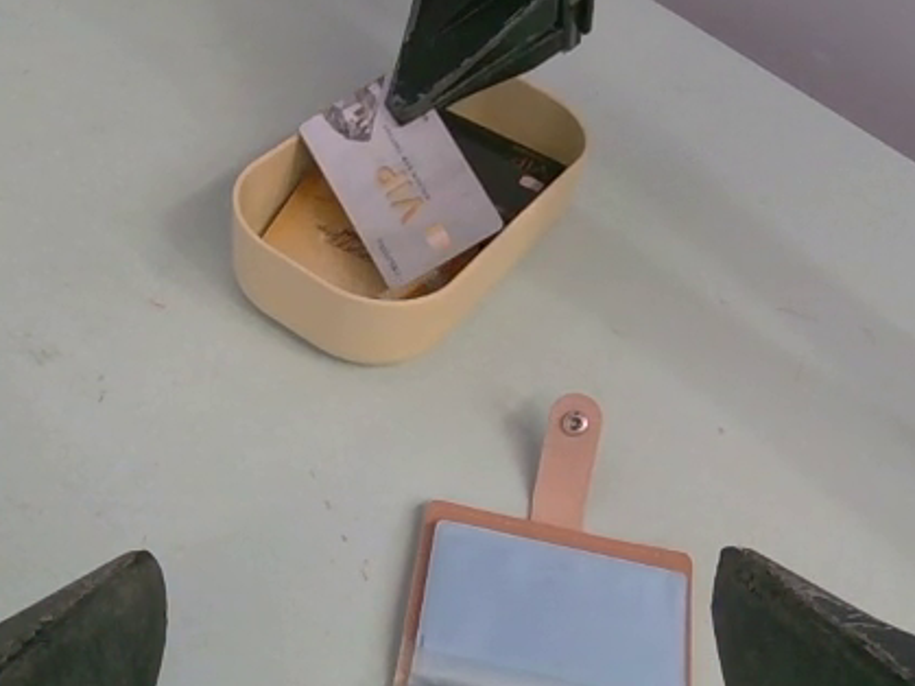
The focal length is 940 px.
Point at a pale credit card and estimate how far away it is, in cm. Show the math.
Pixel: (394, 169)
Edge pixels: (353, 95), (449, 259)
Apparent span = √((449 - 353)² + (259 - 95)²) = 190 px
True span ≈ 8.3 cm
Depth = focal length · true span / apparent span = 940 · 8.3 / 190 = 41.1 cm
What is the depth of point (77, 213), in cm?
41.1
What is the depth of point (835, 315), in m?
0.485
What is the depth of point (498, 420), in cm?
39.4
